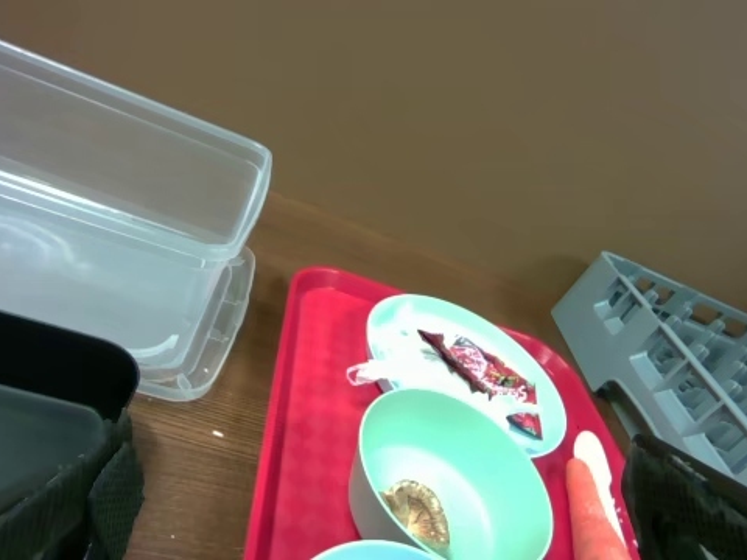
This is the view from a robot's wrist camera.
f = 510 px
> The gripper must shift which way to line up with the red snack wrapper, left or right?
right
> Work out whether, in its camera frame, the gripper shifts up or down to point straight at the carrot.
down
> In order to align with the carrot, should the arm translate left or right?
right
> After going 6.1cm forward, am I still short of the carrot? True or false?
true
